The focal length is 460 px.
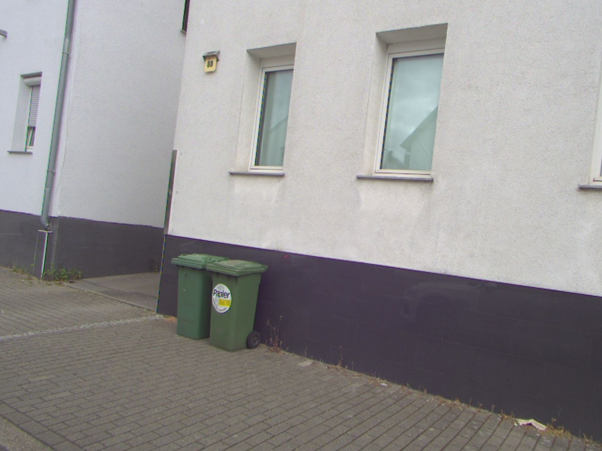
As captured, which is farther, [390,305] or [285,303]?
[285,303]

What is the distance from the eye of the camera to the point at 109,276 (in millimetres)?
9018

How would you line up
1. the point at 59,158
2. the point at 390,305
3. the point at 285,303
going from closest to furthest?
the point at 390,305, the point at 285,303, the point at 59,158

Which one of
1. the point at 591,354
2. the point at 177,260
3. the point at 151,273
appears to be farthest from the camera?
the point at 151,273

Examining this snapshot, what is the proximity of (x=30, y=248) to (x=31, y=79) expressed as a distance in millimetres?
3106

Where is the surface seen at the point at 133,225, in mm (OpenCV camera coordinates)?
(-3260, 14, 9391)

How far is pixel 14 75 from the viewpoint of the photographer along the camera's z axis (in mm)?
9498

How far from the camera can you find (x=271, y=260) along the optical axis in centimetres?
536

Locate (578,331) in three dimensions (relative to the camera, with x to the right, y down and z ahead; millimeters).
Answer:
(2224, 814, 3406)

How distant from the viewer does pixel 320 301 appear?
16.0 feet

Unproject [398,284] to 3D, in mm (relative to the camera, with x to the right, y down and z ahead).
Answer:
(953, 554, 4360)

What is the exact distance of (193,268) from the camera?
5203 millimetres

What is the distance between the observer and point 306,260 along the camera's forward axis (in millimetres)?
5036

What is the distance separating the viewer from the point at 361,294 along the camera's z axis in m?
4.59

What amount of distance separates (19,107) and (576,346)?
10.1m

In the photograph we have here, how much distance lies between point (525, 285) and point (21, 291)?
7061 mm

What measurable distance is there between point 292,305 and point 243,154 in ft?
6.66

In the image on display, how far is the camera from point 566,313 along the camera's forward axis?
11.4ft

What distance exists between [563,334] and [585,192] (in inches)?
44.6

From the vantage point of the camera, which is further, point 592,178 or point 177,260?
point 177,260

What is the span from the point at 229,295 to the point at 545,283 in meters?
3.08

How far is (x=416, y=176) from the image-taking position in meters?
4.65

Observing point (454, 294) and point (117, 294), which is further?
point (117, 294)
